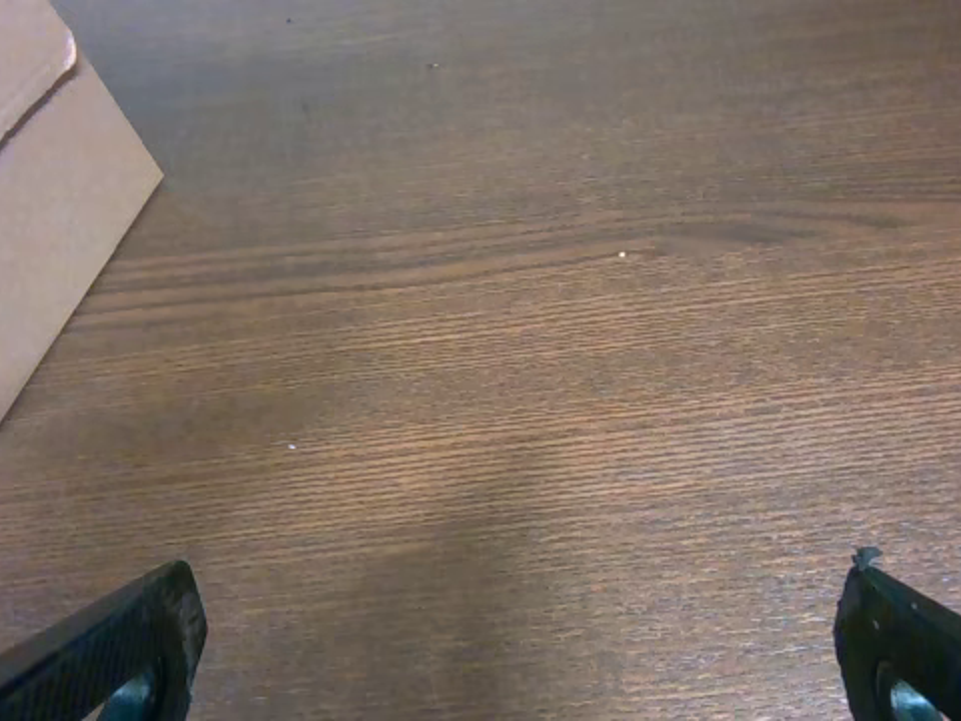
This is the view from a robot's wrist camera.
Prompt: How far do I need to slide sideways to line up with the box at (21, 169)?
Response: Left: 6.9 inches

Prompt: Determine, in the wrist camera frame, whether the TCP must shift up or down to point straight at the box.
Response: Up

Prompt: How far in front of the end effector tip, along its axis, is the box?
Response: 6.3 inches

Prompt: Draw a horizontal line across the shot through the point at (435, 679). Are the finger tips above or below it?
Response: Above

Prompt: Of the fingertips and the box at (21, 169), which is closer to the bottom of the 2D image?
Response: The fingertips

